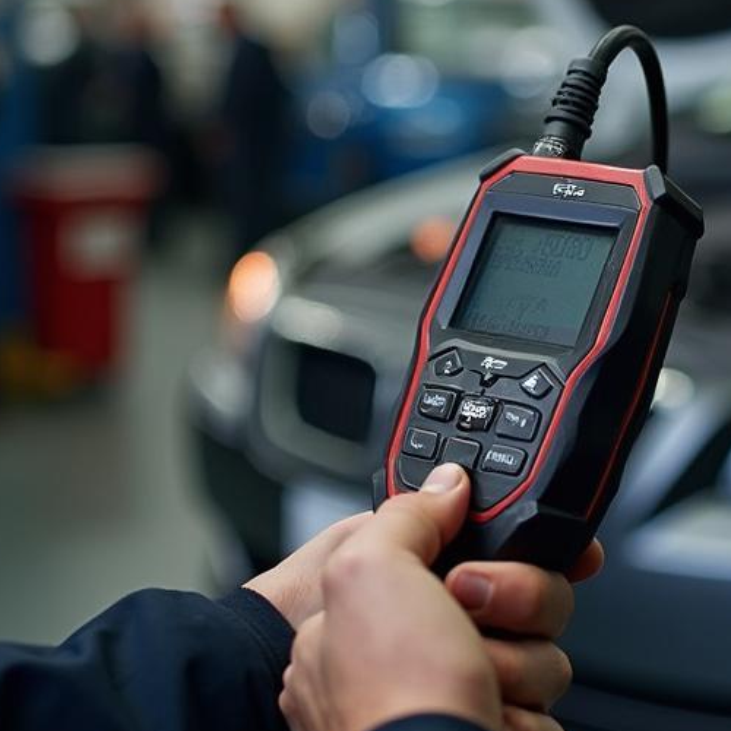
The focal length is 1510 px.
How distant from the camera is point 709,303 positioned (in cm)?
231

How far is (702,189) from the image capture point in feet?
9.05

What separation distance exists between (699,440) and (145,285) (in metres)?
6.21

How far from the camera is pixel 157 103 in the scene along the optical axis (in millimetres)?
9722

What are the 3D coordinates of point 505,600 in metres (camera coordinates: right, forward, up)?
(0.06, 0.64, -0.10)

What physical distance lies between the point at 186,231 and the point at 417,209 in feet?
24.7

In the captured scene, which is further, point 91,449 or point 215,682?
point 91,449

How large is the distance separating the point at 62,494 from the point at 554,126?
320cm

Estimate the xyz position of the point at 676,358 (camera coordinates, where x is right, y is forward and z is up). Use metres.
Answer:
(0.41, 1.98, 0.01)

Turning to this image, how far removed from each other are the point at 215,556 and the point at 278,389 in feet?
1.64

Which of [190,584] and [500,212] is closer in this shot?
[500,212]

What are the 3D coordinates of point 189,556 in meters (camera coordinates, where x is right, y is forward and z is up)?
(-0.38, 3.36, -0.42)

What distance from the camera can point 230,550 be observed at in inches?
96.9

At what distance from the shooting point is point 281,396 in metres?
2.39

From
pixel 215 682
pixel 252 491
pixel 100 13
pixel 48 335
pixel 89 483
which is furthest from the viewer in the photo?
pixel 100 13

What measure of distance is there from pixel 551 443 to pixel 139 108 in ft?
30.3

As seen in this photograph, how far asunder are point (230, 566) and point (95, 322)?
9.21ft

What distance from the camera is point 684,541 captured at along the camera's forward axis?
1.81m

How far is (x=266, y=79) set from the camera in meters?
8.10

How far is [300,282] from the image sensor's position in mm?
2508

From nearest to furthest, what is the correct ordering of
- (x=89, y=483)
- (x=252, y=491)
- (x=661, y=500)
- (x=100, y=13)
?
1. (x=661, y=500)
2. (x=252, y=491)
3. (x=89, y=483)
4. (x=100, y=13)

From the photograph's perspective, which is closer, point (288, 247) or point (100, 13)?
point (288, 247)

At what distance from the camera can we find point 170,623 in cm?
71
